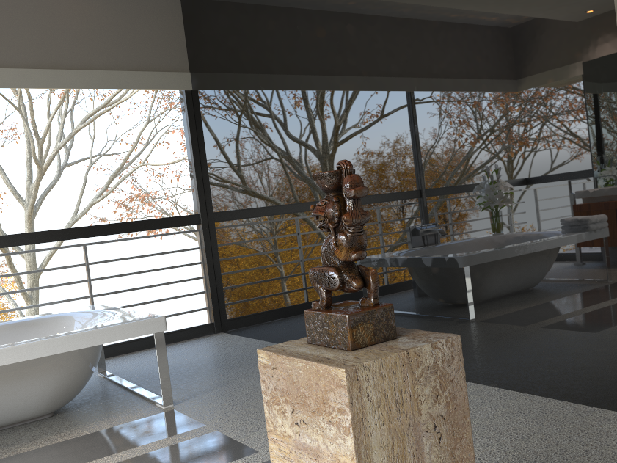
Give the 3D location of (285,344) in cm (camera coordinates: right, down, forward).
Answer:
(-5, 25, 142)

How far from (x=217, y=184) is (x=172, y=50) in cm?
126

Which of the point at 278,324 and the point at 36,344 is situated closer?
the point at 36,344

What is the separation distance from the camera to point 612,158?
255 centimetres

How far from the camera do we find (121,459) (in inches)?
114

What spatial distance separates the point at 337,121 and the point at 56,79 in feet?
8.18

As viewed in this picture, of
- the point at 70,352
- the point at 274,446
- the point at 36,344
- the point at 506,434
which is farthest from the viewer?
the point at 70,352

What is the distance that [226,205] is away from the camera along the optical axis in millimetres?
5503

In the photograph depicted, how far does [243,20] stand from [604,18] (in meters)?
2.98

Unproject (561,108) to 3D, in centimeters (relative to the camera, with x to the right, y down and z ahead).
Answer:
(107, -52, 271)

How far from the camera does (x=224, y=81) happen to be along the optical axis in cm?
527

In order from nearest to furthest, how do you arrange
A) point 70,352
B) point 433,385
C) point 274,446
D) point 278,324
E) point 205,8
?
1. point 433,385
2. point 274,446
3. point 70,352
4. point 278,324
5. point 205,8

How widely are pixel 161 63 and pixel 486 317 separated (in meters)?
3.77

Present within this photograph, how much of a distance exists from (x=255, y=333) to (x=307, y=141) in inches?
70.1

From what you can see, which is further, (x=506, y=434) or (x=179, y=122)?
(x=179, y=122)

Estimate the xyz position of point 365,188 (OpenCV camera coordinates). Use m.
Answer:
(0.11, -0.08, 1.29)

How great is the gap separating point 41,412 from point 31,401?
0.13 meters

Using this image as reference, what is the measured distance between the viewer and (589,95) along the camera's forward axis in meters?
2.60

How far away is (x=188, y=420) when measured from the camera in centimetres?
334

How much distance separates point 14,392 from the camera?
3.47 m

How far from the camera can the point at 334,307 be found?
4.50 ft

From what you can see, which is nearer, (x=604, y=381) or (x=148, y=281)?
(x=604, y=381)

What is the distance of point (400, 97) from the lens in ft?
11.6
